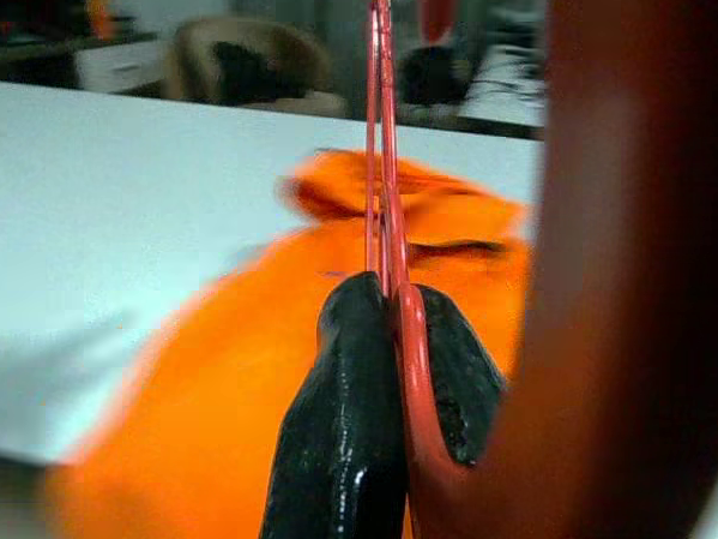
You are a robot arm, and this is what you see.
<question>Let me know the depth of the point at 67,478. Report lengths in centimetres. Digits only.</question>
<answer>20.8</answer>
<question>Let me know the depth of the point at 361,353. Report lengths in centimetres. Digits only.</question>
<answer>6.5</answer>
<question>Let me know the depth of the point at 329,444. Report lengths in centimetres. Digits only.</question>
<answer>5.6</answer>
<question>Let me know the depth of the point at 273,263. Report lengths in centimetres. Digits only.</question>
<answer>33.1</answer>
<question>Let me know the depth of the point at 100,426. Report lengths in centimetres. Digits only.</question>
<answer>23.9</answer>
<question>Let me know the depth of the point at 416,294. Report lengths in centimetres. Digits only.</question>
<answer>7.4</answer>
